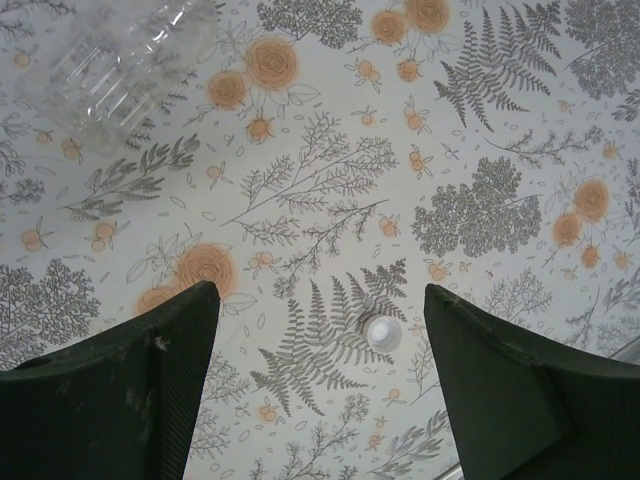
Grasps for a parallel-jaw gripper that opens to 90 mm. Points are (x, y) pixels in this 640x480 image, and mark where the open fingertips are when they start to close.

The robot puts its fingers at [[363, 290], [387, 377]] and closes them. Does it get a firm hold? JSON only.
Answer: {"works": true}

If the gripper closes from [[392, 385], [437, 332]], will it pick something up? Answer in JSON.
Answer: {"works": false, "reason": "misses"}

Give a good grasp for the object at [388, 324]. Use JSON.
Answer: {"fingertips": [[364, 359], [396, 306]]}

